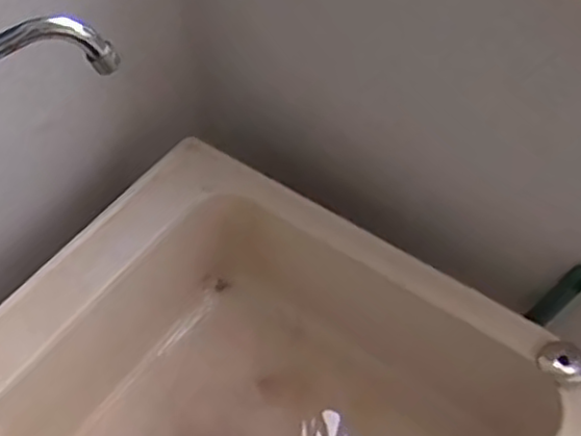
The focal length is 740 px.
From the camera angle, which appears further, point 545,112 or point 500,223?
point 500,223

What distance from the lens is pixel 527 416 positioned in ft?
2.856

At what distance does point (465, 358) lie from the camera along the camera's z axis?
887 millimetres

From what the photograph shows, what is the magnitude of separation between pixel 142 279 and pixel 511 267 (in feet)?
1.519

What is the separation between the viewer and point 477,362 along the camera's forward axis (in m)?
0.880

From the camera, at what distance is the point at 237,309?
1.047 meters

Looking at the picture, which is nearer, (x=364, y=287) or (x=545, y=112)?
(x=545, y=112)

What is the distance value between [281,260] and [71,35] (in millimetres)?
514

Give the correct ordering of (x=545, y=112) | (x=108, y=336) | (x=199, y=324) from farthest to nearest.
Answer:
(x=199, y=324)
(x=108, y=336)
(x=545, y=112)

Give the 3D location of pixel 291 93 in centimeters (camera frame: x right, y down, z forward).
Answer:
(0.0, -16.9, 98.6)

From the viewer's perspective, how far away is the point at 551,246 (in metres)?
0.904

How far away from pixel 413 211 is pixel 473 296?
0.553 ft

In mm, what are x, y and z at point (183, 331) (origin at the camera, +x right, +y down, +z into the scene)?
(-144, 148, 994)

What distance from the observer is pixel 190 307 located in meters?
1.003

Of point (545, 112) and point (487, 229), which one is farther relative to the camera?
point (487, 229)

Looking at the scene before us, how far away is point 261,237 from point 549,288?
359 mm

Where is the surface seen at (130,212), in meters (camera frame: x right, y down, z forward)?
(-0.208, -0.007, 0.945)

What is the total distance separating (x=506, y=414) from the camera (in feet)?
2.908

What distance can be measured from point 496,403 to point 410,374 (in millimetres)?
107

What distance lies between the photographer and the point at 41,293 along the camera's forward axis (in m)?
0.873

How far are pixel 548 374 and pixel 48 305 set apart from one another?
562 mm

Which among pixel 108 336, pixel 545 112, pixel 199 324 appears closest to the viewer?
pixel 545 112

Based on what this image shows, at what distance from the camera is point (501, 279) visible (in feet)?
3.238
